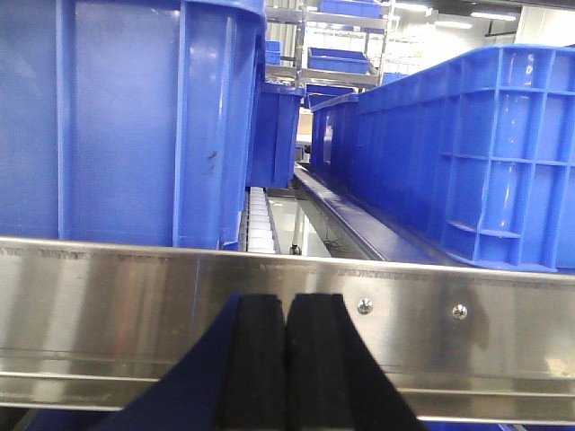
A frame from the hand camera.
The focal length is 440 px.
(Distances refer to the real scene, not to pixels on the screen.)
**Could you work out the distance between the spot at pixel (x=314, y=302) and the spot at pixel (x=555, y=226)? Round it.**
About 28 cm.

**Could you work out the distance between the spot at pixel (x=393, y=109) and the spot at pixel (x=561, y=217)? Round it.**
About 25 cm.

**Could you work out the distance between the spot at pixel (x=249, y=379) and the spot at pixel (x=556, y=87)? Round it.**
About 31 cm.

